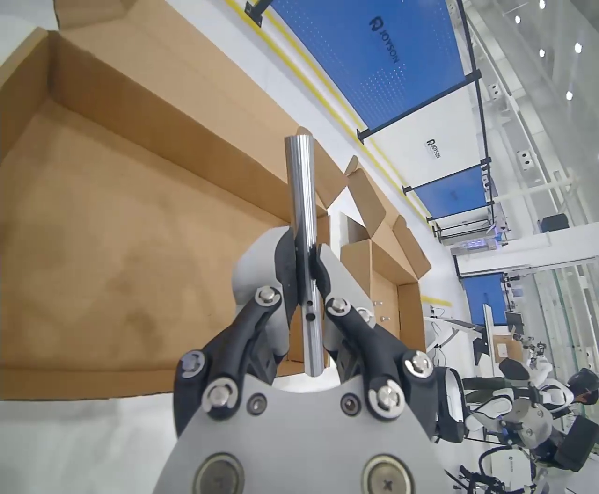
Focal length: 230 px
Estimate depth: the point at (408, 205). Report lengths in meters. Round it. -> The depth is 3.5 m.
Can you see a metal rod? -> yes
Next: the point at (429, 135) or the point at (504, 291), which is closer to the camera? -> The point at (429, 135).
